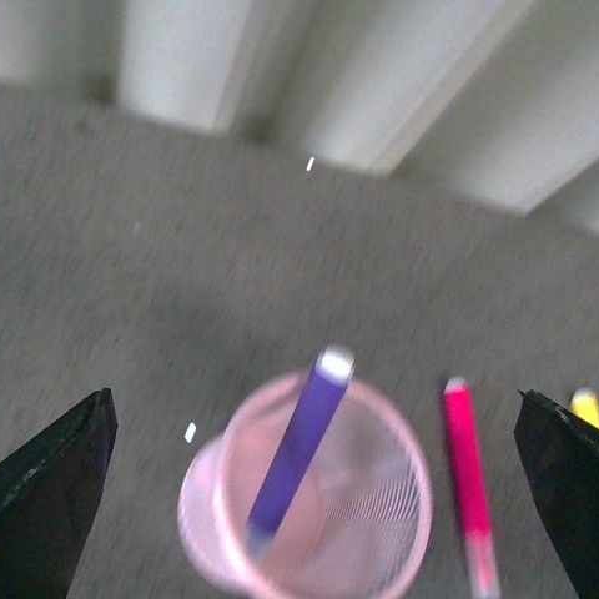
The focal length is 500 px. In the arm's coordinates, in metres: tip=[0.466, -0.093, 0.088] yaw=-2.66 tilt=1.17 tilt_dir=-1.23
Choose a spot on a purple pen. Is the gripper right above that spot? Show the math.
Purple pen: at (331, 374)
Going straight down, the gripper lands at: (208, 508)
Offset right in the picture: about 0.035 m
Offset up in the picture: about 0.043 m
Picture right, in the arm's axes = (cos(yaw), sin(yaw)) = (cos(-2.66), sin(-2.66)) = (-0.886, -0.463)
Picture up, in the arm's axes = (-sin(yaw), cos(yaw)) = (0.463, -0.886)
Move = offset right * picture right + offset up * picture up = 0.035 * (-0.886, -0.463) + 0.043 * (0.463, -0.886) = (-0.011, -0.054) m
New position = tip + move = (0.466, -0.093) + (-0.011, -0.054) = (0.455, -0.147) m
Length of the move = sqrt((-0.011)^2 + (-0.054)^2) = 0.055 m
Lined up (within 0.02 m)? 0.055 >= 0.02, so no
